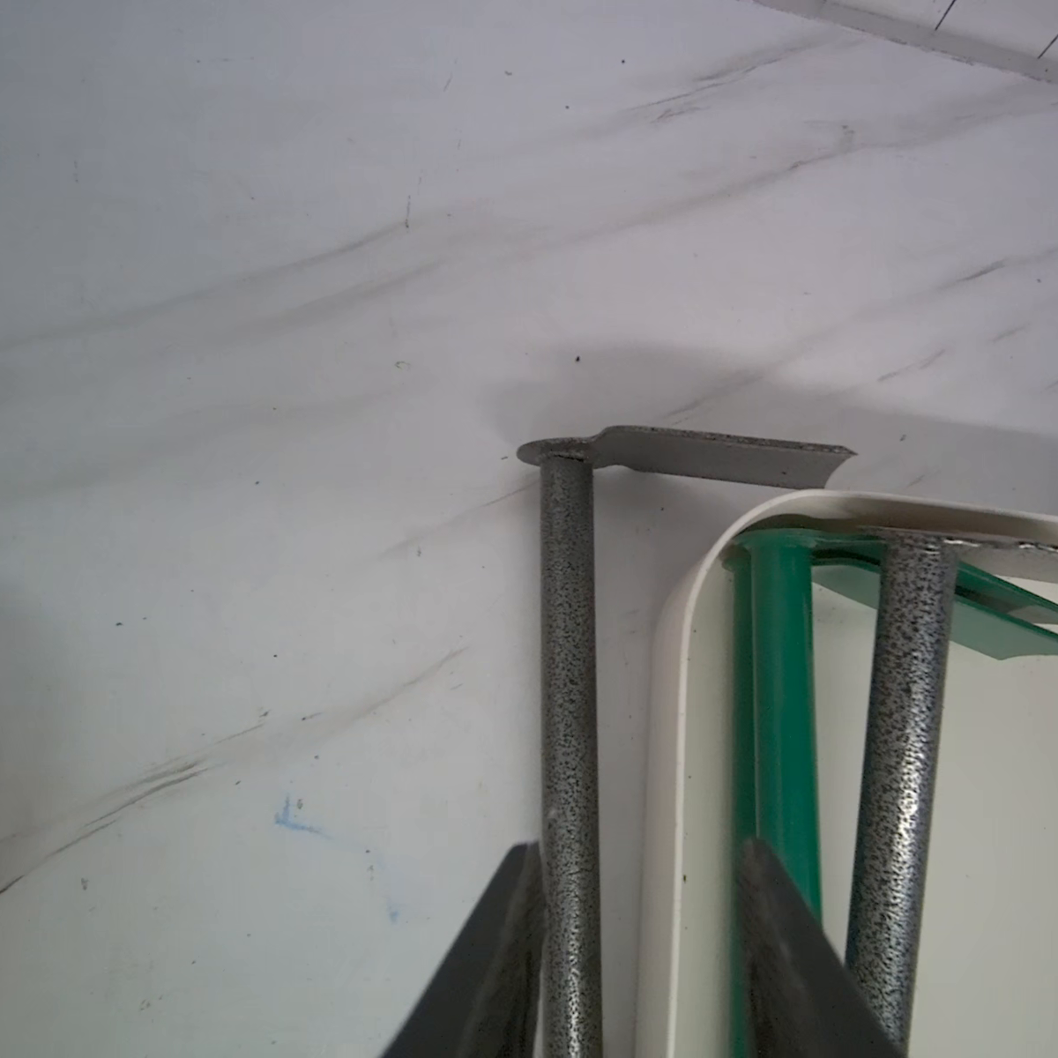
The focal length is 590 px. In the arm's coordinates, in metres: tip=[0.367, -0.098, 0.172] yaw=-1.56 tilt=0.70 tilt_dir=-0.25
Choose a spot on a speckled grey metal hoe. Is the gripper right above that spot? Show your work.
Speckled grey metal hoe: at (568, 699)
Where the gripper would land: (538, 746)
Error right in the image ≈ 0.010 m
Error up in the image ≈ 0.017 m
Image right, in the arm's axes = (cos(yaw), sin(yaw)) = (cos(-1.56), sin(-1.56)) = (0.011, -1.000)
Image up, in the arm's axes = (-sin(yaw), cos(yaw)) = (1.000, 0.011)
Move = error right × image right + error up × image up = 0.010 × (0.011, -1.000) + 0.017 × (1.000, 0.011) = (0.017, -0.010) m
New position = tip + move = (0.367, -0.098) + (0.017, -0.010) = (0.384, -0.108) m
Distance to move = √(0.017² + (-0.010)²) = 0.01972 m
Lined up (within 0.02 m)? 0.01972 < 0.02, so yes
